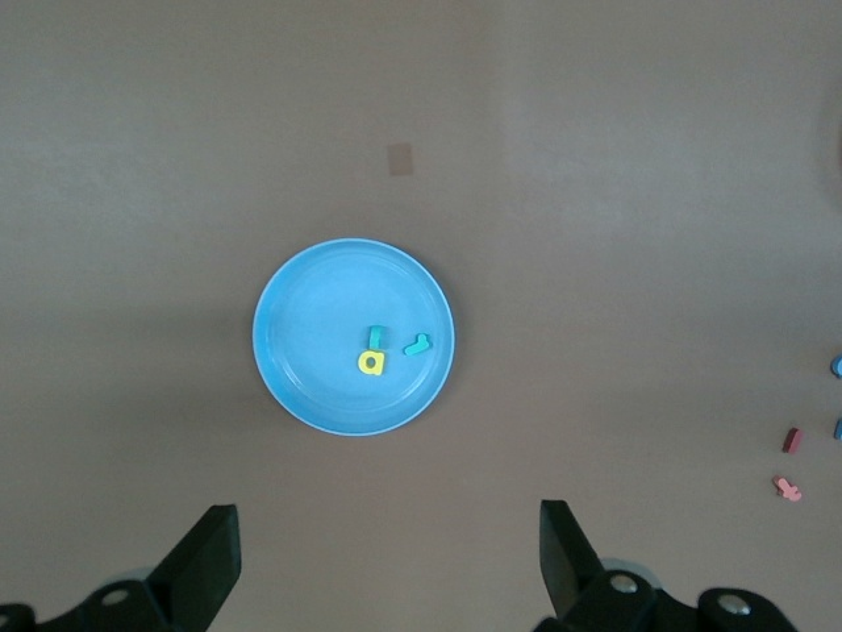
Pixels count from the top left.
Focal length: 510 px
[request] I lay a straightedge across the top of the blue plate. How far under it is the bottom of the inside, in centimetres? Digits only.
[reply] 1.8
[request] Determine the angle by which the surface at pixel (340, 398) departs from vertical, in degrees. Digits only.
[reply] 80
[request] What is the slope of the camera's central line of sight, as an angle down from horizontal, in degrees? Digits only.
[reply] 81
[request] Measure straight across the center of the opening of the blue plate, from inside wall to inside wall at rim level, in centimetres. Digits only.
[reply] 18.8
